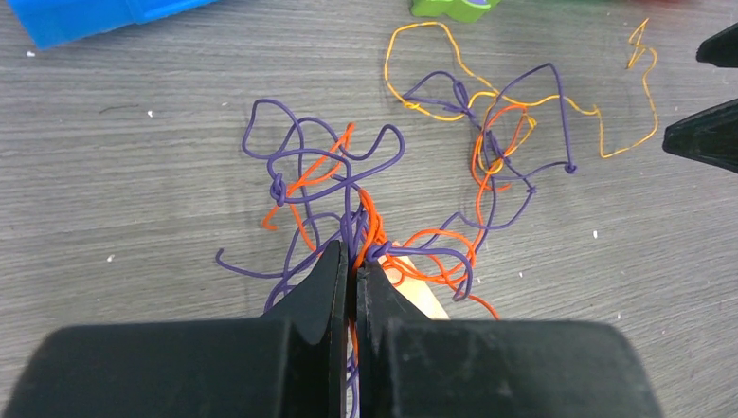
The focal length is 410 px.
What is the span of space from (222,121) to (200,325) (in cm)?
19.9

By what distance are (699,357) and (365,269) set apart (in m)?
0.355

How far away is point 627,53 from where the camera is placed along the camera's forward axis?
36.5 centimetres

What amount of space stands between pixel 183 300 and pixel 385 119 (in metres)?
0.152

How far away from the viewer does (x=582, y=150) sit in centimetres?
31.9

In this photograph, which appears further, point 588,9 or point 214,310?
point 588,9

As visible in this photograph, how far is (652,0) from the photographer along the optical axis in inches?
15.56

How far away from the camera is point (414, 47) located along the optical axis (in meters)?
0.273

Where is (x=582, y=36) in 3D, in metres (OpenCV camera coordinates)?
(0.179, -0.145, 0.344)

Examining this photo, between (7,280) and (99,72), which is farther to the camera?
(99,72)

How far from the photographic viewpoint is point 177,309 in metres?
0.191

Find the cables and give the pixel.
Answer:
[369,218]

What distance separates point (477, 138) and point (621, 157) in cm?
14.6

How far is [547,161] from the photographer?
11.89 inches

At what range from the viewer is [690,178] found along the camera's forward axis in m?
0.368

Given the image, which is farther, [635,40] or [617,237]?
[635,40]

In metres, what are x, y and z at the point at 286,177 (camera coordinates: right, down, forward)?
(-0.045, -0.017, 0.223)

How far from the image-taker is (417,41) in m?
0.275
